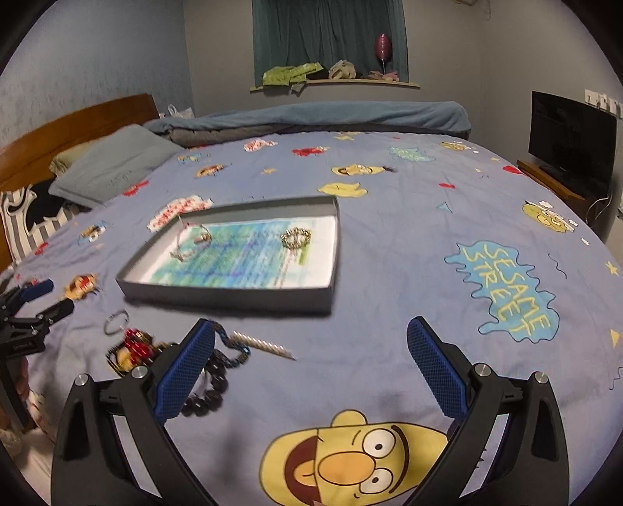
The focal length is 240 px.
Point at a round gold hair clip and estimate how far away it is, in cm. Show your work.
Pixel: (297, 238)
Edge pixels: (282, 242), (310, 234)
Size in pixels = √((310 − 282)² + (242 − 234)²) = 29 px
Real size ≈ 4.0 cm
Depth = focal length × real size ÷ size in pixels = 240 × 4.0 ÷ 29 = 33.1 cm
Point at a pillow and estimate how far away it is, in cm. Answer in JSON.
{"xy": [128, 155], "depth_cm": 81.9}
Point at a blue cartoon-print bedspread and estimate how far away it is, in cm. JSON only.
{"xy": [451, 238], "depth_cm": 28.5}
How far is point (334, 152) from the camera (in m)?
0.709
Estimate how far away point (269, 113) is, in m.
1.058
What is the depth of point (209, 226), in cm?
39.5
